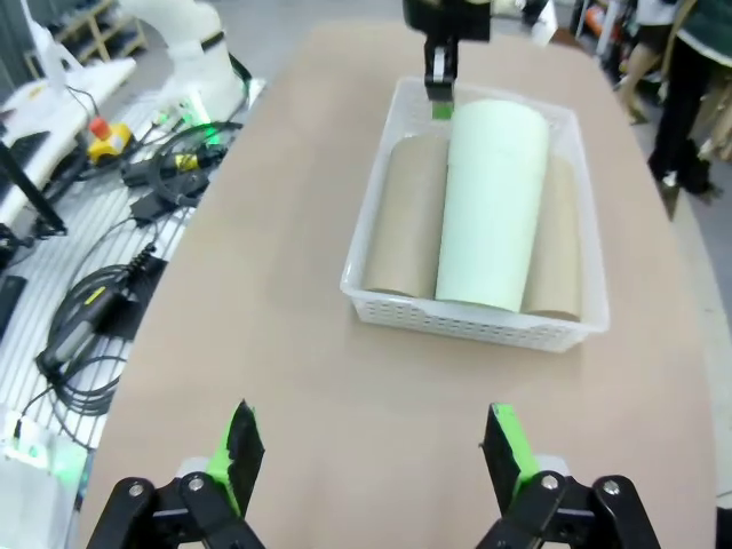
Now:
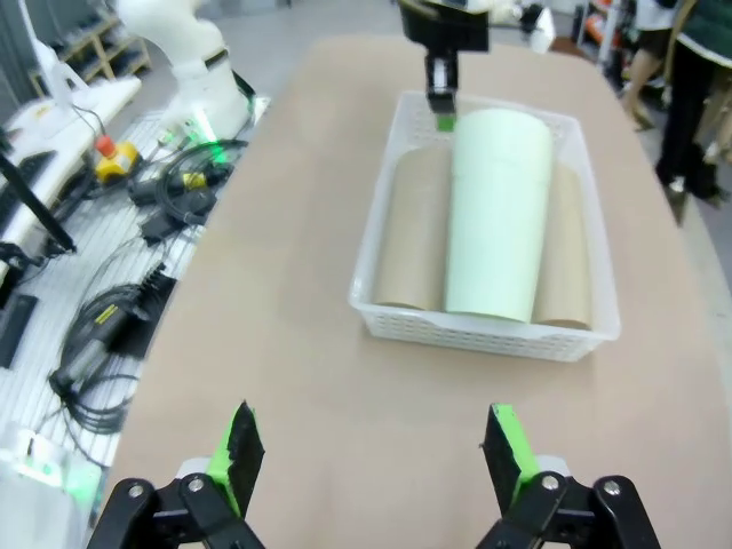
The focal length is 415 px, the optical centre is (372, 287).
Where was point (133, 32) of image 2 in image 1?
[129, 13]
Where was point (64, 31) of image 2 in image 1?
[60, 12]
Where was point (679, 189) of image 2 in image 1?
[672, 183]
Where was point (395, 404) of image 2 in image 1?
[383, 391]
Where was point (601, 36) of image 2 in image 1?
[600, 28]
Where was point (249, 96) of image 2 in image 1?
[245, 79]
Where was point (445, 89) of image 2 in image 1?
[444, 78]
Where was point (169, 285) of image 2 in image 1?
[159, 267]
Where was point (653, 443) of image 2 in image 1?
[640, 437]
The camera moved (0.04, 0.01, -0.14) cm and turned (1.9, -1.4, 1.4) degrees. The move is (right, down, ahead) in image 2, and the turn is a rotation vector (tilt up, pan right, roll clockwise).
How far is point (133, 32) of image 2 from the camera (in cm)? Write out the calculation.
Same point in image 1: (129, 13)
Lens distortion: too large to triangulate
Depth by eye ~ 50.3 cm
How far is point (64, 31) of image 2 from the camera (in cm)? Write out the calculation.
Same point in image 1: (60, 12)
Lens distortion: too large to triangulate
Depth by eye ~ 193.6 cm
